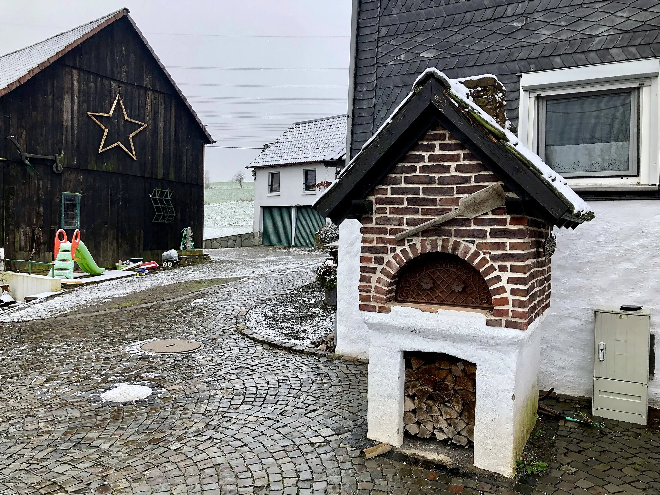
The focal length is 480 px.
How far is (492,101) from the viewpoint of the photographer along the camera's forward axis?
13.4ft

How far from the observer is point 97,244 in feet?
54.5

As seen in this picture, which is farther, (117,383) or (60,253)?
(60,253)

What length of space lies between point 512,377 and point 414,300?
1.01m

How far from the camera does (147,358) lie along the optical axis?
6.66 m

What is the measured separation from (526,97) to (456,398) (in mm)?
3671

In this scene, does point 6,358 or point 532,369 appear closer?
point 532,369

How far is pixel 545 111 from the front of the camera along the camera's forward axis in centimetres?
570

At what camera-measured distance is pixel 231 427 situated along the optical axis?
179 inches

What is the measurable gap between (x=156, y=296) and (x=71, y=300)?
1.90m

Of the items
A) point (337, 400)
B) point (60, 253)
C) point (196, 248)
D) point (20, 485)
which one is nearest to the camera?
point (20, 485)

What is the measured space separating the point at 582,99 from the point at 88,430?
6309 mm

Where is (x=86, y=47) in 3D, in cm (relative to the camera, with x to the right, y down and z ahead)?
(-820, -675, 1608)

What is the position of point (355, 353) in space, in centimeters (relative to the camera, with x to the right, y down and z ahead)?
(35, 148, 667)

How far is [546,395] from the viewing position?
17.4 feet

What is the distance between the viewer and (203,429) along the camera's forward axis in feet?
14.8

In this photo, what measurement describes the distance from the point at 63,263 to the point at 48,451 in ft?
33.3

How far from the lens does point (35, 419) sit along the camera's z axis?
4.70m

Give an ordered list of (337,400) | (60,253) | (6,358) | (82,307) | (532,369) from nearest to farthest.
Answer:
(532,369)
(337,400)
(6,358)
(82,307)
(60,253)

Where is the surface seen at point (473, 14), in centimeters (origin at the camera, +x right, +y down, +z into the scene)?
(179, -291, 596)

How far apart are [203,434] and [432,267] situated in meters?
2.59

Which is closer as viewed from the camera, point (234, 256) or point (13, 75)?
point (13, 75)

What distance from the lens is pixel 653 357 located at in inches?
195
